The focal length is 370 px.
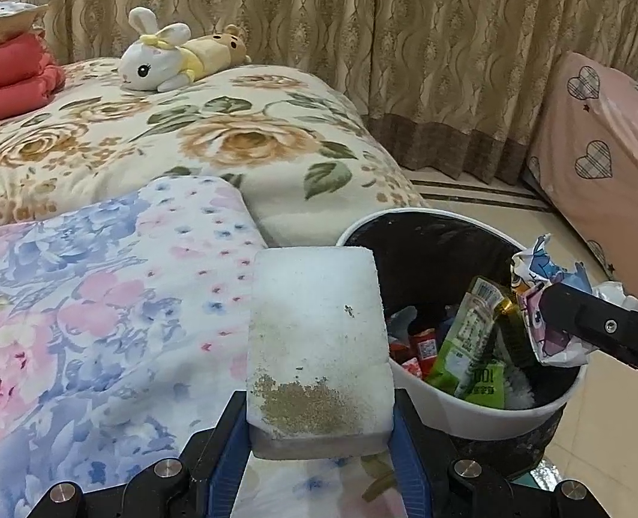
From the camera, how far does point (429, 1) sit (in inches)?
47.94

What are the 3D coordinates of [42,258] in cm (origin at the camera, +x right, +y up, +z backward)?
(-25.9, 0.9, -27.8)

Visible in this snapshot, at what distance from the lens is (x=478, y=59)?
135.0 centimetres

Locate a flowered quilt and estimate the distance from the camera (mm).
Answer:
(35, 331), 214 mm

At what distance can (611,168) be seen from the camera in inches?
45.22

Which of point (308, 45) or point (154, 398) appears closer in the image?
point (154, 398)

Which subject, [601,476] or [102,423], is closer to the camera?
[102,423]

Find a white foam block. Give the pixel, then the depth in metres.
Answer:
(318, 349), 0.116 metres

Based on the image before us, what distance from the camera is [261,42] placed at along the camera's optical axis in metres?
1.28

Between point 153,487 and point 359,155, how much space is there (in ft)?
1.54

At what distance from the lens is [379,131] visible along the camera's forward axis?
5.143 ft

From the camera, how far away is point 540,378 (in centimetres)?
24.9

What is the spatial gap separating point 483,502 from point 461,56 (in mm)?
1727

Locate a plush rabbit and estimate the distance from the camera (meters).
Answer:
(161, 62), 0.635 meters

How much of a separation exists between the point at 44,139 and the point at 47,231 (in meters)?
0.26

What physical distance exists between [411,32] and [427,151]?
57.8 cm

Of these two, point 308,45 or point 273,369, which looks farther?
point 308,45

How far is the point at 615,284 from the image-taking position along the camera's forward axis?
0.438ft

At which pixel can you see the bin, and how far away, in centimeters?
[491,424], 16.8 centimeters

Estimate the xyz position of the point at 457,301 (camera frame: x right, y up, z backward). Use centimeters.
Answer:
(13.4, -3.9, -34.0)

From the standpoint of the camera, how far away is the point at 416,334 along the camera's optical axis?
327 millimetres
